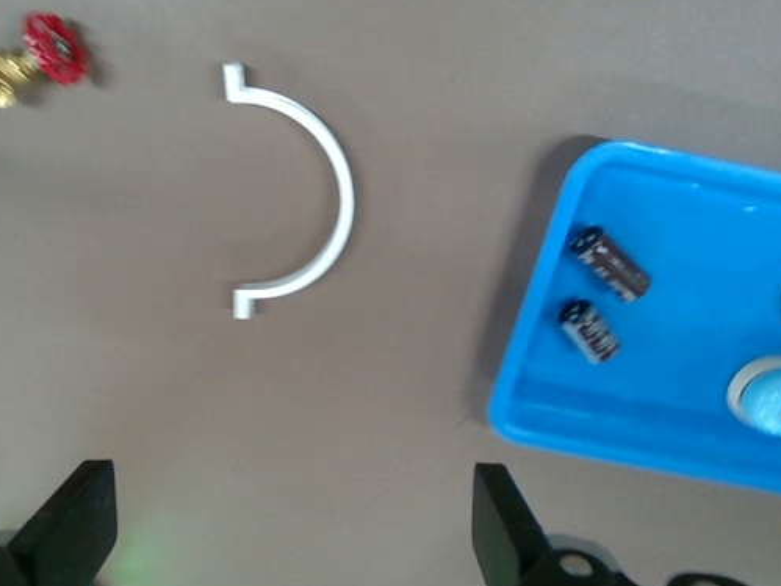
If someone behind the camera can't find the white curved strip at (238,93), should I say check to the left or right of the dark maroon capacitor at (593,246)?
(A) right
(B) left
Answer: (B) left
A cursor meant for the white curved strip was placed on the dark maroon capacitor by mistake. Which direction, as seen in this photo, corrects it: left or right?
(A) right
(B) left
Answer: (B) left
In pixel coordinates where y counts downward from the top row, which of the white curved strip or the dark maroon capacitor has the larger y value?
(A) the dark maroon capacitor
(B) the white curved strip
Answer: (A) the dark maroon capacitor
